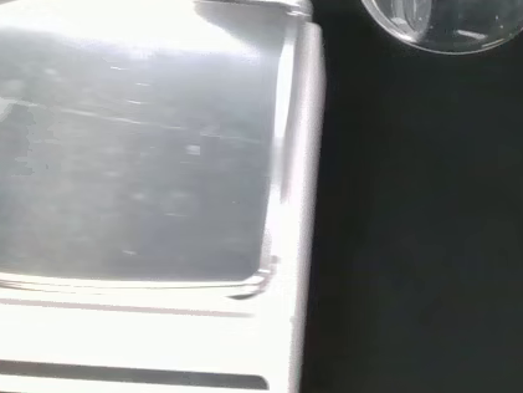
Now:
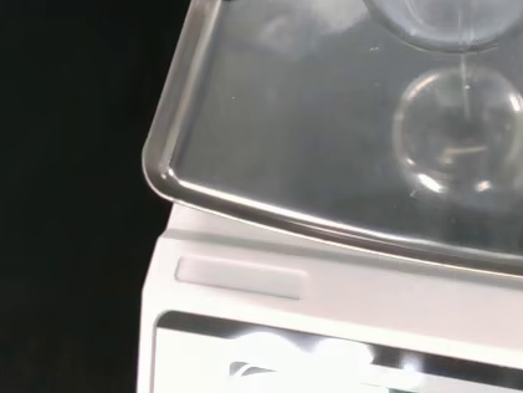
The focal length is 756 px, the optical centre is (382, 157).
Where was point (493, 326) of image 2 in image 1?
[83, 336]
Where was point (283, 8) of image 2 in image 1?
out of view
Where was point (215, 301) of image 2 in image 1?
out of view
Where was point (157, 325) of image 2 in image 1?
out of view
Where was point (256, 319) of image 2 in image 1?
out of view
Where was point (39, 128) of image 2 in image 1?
out of view
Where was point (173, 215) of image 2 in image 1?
out of view
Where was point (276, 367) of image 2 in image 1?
out of view
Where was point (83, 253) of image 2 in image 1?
out of view
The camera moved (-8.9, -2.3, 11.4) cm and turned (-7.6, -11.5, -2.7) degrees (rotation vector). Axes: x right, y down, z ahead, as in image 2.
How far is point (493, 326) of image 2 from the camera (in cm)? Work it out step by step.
Match in image 1: (83, 336)
Lens distortion: small
Without the rotation = (83, 336) rotated by (7.6, 11.5, 2.7) degrees = (247, 216)
Disparity in x = 247 − 493 = -246 px
Pixels from centre = 247 − 382 = -135 px
Depth = (focal length × move right − pixels from centre × move ahead) ÷ disparity = (756 × (-8.9) − (-135) × 11.4) ÷ (-246) = (-6728.4 − (-1539)) ÷ (-246) = -5189.4 ÷ (-246) = 21.1 cm
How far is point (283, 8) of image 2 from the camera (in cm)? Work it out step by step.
Match in image 1: out of view, so can't triangulate
Estimated depth ≈ 24.4 cm
